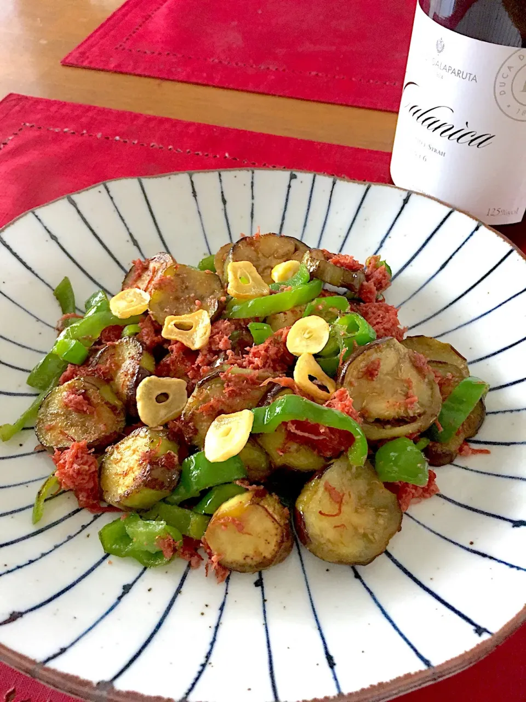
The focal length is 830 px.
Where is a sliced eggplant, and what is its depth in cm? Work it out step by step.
Location: (346, 514)
Opposite edges: (296, 503), (400, 526)
Apparent size = √((400 - 296)² + (526 - 503)²) = 107 px
Actual size ≈ 4.4 cm
Distance from the camera = focal length × actual size / apparent size = 830 × 4.4 / 107 = 34.1 cm
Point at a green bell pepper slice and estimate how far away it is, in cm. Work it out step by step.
Location: (313, 415)
Opposite edges: (255, 407), (366, 439)
Apparent size = √((366 - 255)² + (439 - 407)²) = 116 px
Actual size ≈ 4.8 cm
Distance from the camera = focal length × actual size / apparent size = 830 × 4.8 / 116 = 34.3 cm
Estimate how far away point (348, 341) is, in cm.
38.3
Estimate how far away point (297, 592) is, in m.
0.334
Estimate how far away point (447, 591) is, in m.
0.325
